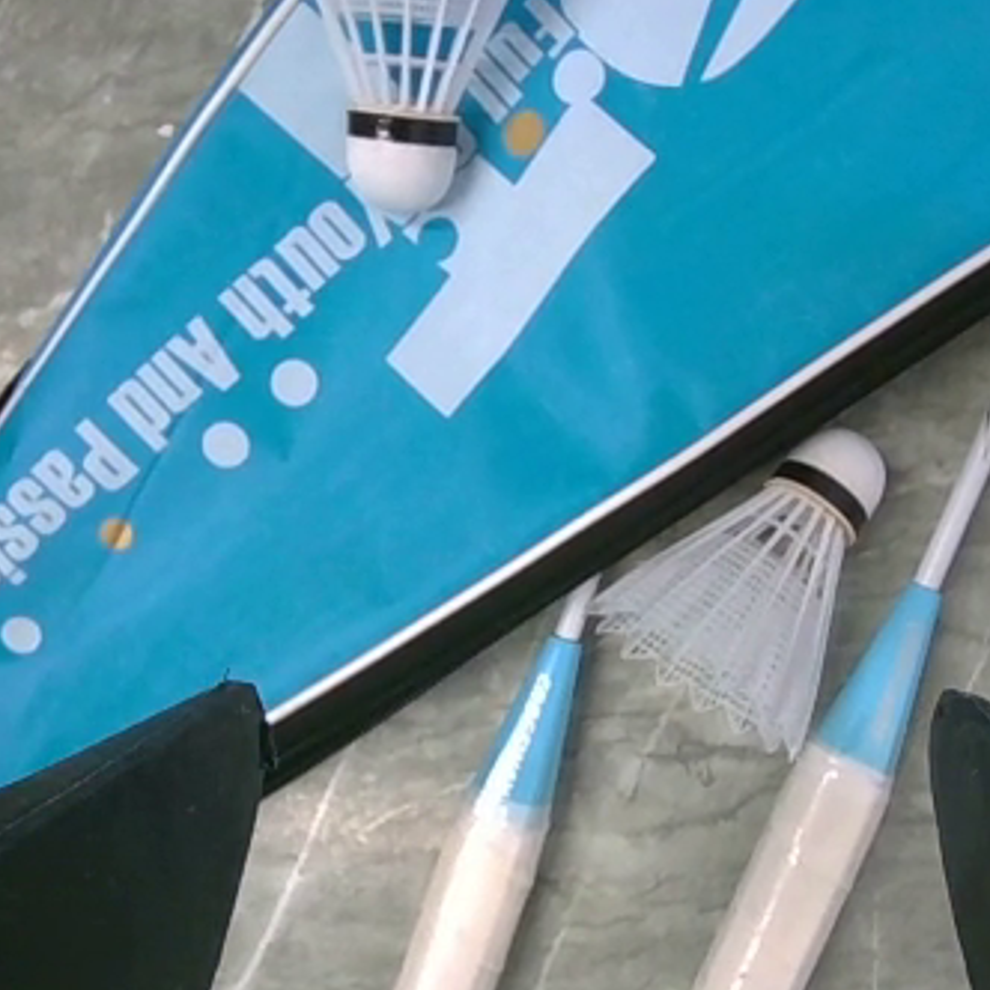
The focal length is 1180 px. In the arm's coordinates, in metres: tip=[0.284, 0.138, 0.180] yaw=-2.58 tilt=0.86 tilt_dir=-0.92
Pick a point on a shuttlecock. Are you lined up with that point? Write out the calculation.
Shuttlecock: pixel (732, 609)
Spot straight below the gripper: (664, 641)
Offset right in the picture ≈ 0.015 m
Offset up in the picture ≈ 0.007 m
Picture right, in the arm's axes = (cos(yaw), sin(yaw)) = (cos(-2.58), sin(-2.58)) = (-0.846, -0.533)
Picture up, in the arm's axes = (-sin(yaw), cos(yaw)) = (0.533, -0.846)
Move = offset right × picture right + offset up × picture up = 0.015 × (-0.846, -0.533) + 0.007 × (0.533, -0.846) = (-0.009, -0.014) m
Target = tip + move = (0.284, 0.138) + (-0.009, -0.014) = (0.275, 0.124) m
Distance to move = √((-0.009)² + (-0.014)²) = 0.017 m
Lined up (within 0.02 m)? 0.017 < 0.02, so yes
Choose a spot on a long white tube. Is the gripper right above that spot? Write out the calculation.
Long white tube: pixel (803, 869)
Spot straight below the gripper: (664, 641)
Offset right in the picture ≈ 0.033 m
Offset up in the picture ≈ -0.060 m
Picture right, in the arm's axes = (cos(yaw), sin(yaw)) = (cos(-2.58), sin(-2.58)) = (-0.846, -0.533)
Picture up, in the arm's axes = (-sin(yaw), cos(yaw)) = (0.533, -0.846)
Move = offset right × picture right + offset up × picture up = 0.033 × (-0.846, -0.533) + (-0.060) × (0.533, -0.846) = (-0.060, 0.033) m
Target = tip + move = (0.284, 0.138) + (-0.060, 0.033) = (0.224, 0.171) m
Distance to move = √((-0.060)² + 0.033²) = 0.068 m
Lined up (within 0.02 m)? 0.068 ≥ 0.02, so no
